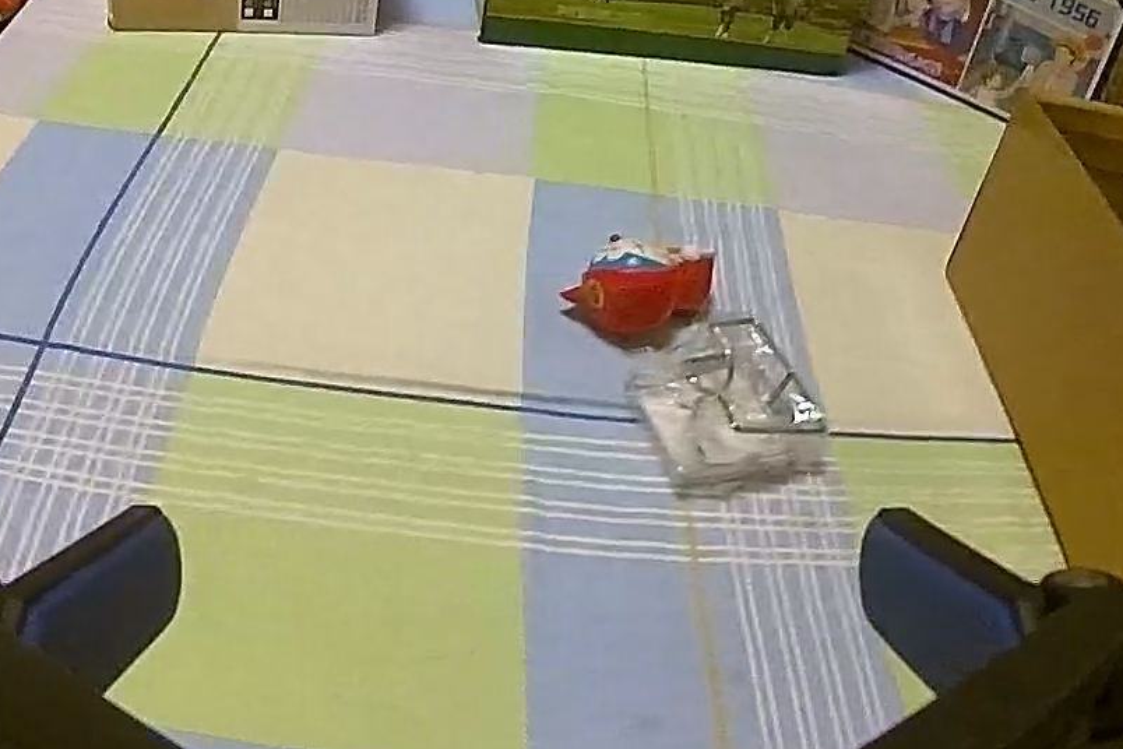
Query: Is the 10 centimetres finger gap wide enough to fit the red toy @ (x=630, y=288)? Yes or no?
Result: Yes.
Query: Measured against the red toy, does the brown cardboard box @ (x=1095, y=213) sit left or right in the frame?
Result: Right.
